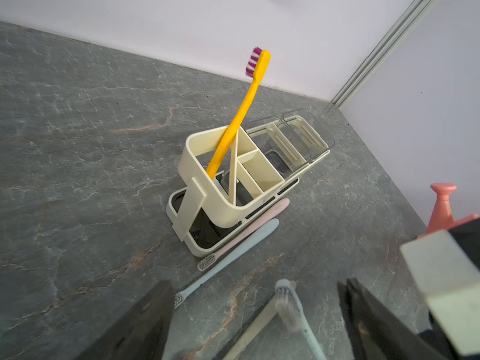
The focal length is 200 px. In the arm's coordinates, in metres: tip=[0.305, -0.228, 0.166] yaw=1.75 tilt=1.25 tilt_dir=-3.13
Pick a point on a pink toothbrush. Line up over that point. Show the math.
Pink toothbrush: pixel (261, 220)
Going straight down, the gripper lands at: (184, 334)
Offset right in the picture ≈ 0.082 m
Offset up in the picture ≈ 0.134 m
Picture right, in the arm's axes = (cos(yaw), sin(yaw)) = (cos(1.75), sin(1.75)) = (-0.178, 0.984)
Picture up, in the arm's axes = (-sin(yaw), cos(yaw)) = (-0.984, -0.178)
Move = offset right * picture right + offset up * picture up = 0.082 * (-0.178, 0.984) + 0.134 * (-0.984, -0.178) = (-0.146, 0.057) m
Target = tip + move = (0.305, -0.228) + (-0.146, 0.057) = (0.159, -0.171) m
Length of the move = sqrt((-0.146)^2 + 0.057^2) = 0.157 m
Lined up already (within 0.02 m)? 0.157 >= 0.02, so no
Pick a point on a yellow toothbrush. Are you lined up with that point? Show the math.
Yellow toothbrush: pixel (243, 109)
Going straight down, the gripper lands at: (184, 334)
Offset right in the picture ≈ -0.009 m (measured parallel to the ground, though from here the point appears right of the landing spot)
Offset up in the picture ≈ 0.152 m
Picture right, in the arm's axes = (cos(yaw), sin(yaw)) = (cos(1.75), sin(1.75)) = (-0.178, 0.984)
Picture up, in the arm's axes = (-sin(yaw), cos(yaw)) = (-0.984, -0.178)
Move = offset right * picture right + offset up * picture up = -0.009 * (-0.178, 0.984) + 0.152 * (-0.984, -0.178) = (-0.148, -0.036) m
Target = tip + move = (0.305, -0.228) + (-0.148, -0.036) = (0.157, -0.264) m
Length of the move = sqrt((-0.148)^2 + (-0.036)^2) = 0.152 m
Lined up (within 0.02 m)? 0.152 >= 0.02, so no
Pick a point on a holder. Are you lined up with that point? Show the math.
Holder: pixel (212, 193)
Going straight down, the gripper lands at: (184, 334)
Offset right in the picture ≈ -0.019 m (measured parallel to the ground, though from here the point appears right of the landing spot)
Offset up in the picture ≈ 0.075 m
Picture right, in the arm's axes = (cos(yaw), sin(yaw)) = (cos(1.75), sin(1.75)) = (-0.178, 0.984)
Picture up, in the arm's axes = (-sin(yaw), cos(yaw)) = (-0.984, -0.178)
Move = offset right * picture right + offset up * picture up = -0.019 * (-0.178, 0.984) + 0.075 * (-0.984, -0.178) = (-0.070, -0.032) m
Target = tip + move = (0.305, -0.228) + (-0.070, -0.032) = (0.235, -0.260) m
Length of the move = sqrt((-0.070)^2 + (-0.032)^2) = 0.077 m
Lined up (within 0.02 m)? 0.077 >= 0.02, so no
